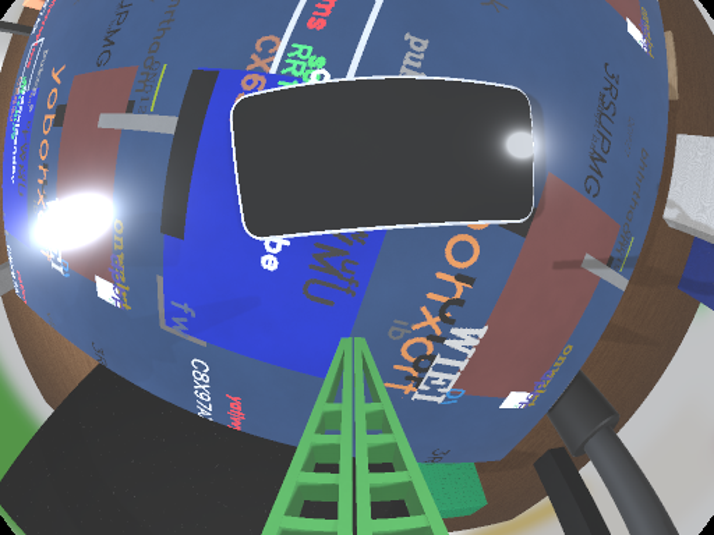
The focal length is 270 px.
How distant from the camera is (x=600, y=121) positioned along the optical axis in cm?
11.1

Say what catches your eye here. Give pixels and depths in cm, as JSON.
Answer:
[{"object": "phone", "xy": [382, 155], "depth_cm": 11.9}]

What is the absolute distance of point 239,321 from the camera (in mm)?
159

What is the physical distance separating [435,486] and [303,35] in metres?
1.917

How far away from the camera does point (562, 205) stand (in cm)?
13.3

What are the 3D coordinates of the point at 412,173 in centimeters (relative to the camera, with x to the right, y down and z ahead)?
(2.6, -4.5, 12.2)

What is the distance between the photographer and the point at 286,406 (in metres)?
0.185

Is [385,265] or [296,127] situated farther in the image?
[385,265]

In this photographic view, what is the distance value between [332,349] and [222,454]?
41.6 cm

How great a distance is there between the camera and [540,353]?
172 millimetres

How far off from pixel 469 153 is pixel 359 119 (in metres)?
0.056

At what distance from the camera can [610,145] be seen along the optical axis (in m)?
0.116

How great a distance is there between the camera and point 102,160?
0.118m

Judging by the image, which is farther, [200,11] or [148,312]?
[148,312]

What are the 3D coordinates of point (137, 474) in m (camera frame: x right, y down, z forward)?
(-0.363, 0.342, 0.243)

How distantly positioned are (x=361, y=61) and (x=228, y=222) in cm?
11.2

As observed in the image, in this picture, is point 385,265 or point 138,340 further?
point 138,340

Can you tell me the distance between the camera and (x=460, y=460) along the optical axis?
0.223 m
